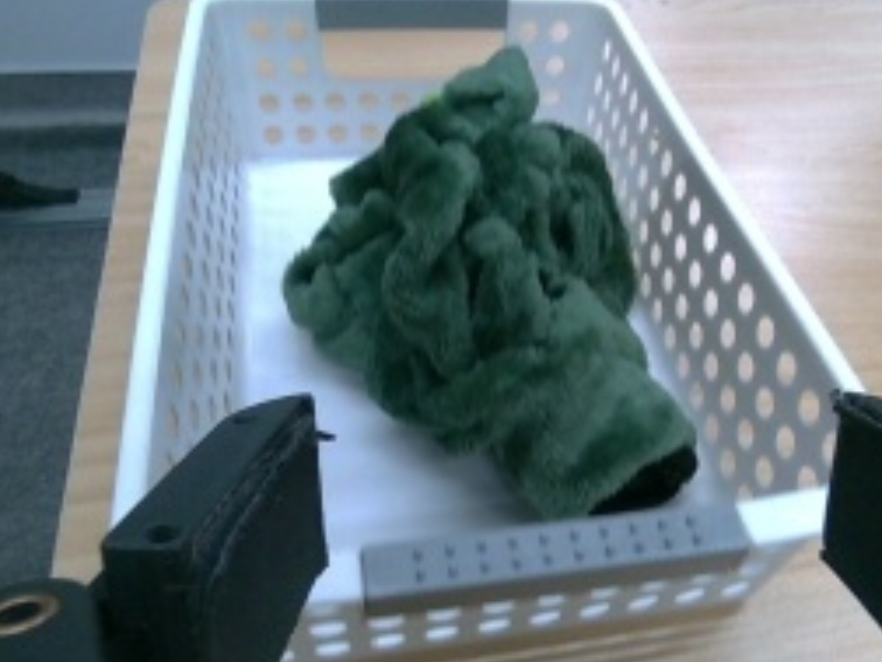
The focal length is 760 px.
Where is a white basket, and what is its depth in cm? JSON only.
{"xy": [271, 124], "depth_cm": 33.3}
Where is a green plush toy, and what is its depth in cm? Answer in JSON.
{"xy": [463, 274], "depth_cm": 20.2}
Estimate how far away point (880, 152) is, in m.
0.407
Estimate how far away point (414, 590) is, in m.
0.145
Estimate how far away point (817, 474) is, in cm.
20.0
